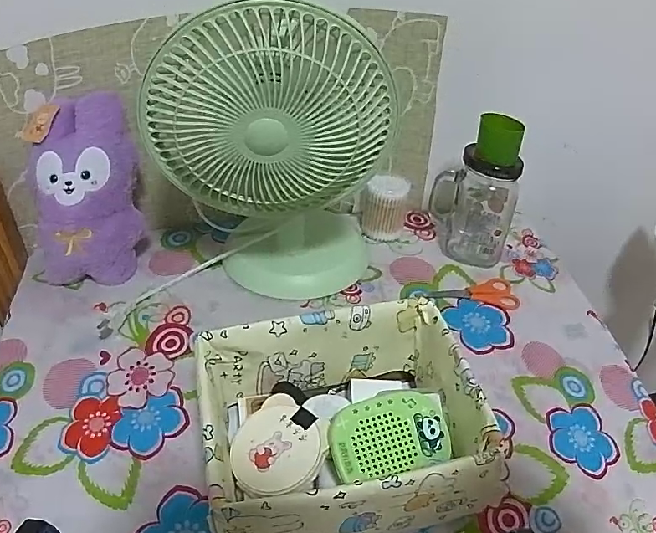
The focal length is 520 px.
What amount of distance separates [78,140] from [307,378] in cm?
36.7

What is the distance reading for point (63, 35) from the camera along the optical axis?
19.24 inches

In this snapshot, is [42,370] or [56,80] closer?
[42,370]

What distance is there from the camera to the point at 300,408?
37.3 cm

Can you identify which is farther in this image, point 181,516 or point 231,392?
point 231,392

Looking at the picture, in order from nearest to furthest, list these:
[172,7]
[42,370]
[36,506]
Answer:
[36,506] → [42,370] → [172,7]

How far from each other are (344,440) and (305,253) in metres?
0.289

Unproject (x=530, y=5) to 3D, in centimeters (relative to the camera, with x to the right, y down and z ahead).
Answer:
(27.0, -35.8, 58.4)

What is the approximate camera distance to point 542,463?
41.2 centimetres

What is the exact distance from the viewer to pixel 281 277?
1.874 ft

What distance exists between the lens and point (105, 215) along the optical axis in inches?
21.18

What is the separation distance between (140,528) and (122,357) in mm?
192

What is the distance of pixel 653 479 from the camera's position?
0.398m

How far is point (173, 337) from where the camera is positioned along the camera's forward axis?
0.511 metres

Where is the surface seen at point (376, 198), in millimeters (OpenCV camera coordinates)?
(61, -85, 634)

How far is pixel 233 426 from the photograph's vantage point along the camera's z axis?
0.411 meters

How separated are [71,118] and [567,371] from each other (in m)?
0.613

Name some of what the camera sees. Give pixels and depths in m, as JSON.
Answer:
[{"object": "pale yellow patterned box", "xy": [353, 522], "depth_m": 0.309}, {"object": "round cream compact", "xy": [278, 455], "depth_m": 0.352}, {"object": "purple plush rabbit", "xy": [85, 196], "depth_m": 0.520}, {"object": "green desk fan", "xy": [269, 146], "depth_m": 0.407}, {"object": "green speaker-like gadget", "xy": [391, 434], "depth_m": 0.354}]
